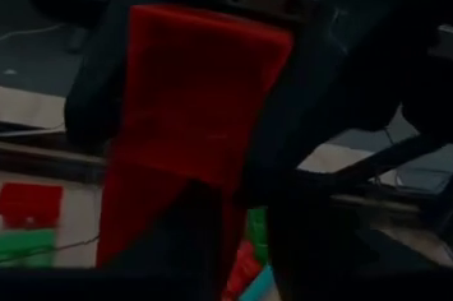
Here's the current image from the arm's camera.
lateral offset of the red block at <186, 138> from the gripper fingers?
Left 1.5 centimeters.

